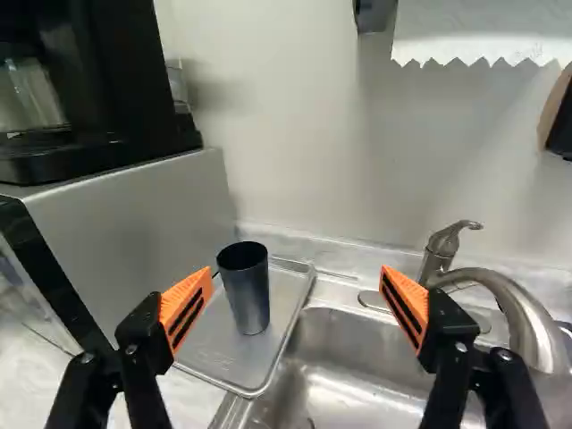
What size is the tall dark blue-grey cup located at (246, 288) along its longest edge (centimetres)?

17.9 centimetres

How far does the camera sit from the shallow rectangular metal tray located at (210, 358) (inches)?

14.6 inches

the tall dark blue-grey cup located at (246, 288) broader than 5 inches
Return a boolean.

false

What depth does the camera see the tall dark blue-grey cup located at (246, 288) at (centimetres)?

35.2 centimetres

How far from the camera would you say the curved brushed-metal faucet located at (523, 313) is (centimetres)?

22.4 centimetres

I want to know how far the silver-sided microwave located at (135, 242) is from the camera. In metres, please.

0.314 metres

